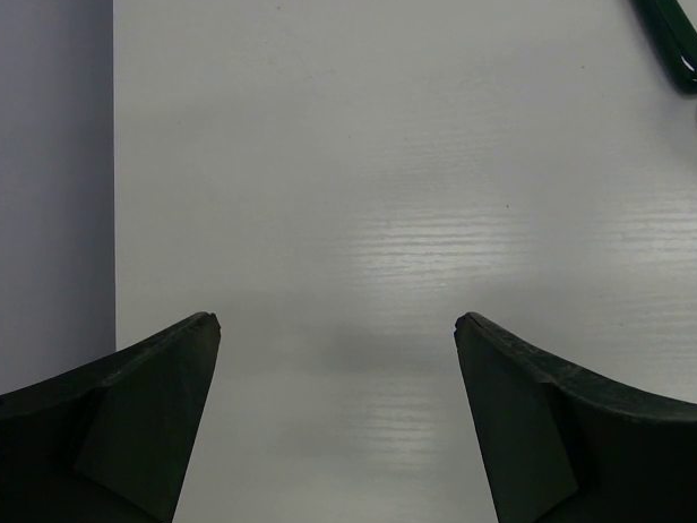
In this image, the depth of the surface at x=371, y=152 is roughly 23.7 centimetres.
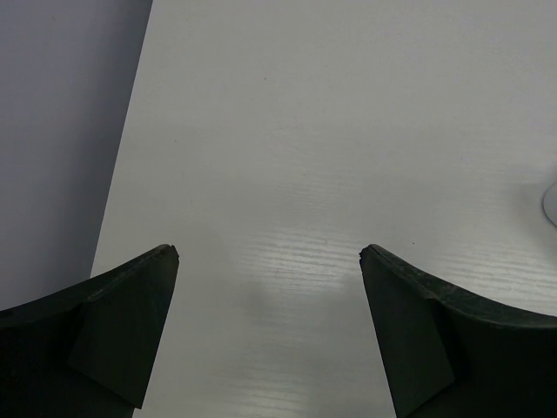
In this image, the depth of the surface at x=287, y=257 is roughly 24.2 centimetres.
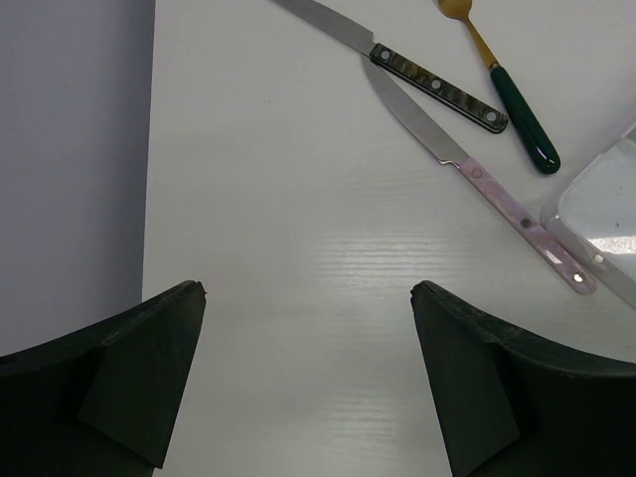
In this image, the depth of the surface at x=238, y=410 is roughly 29.5 centimetres.
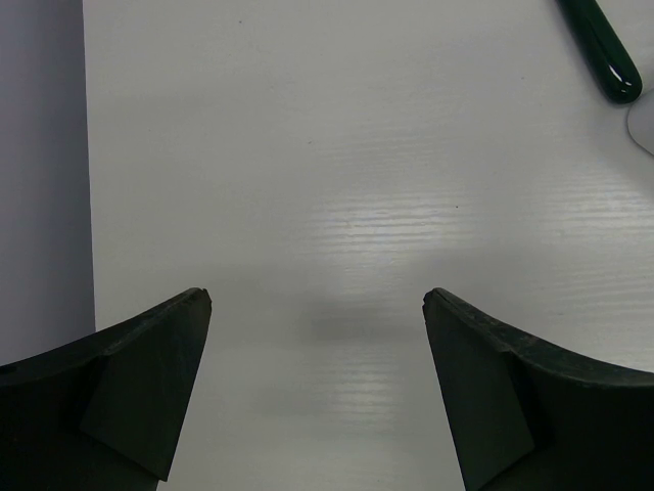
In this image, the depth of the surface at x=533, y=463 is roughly 7.1 centimetres.
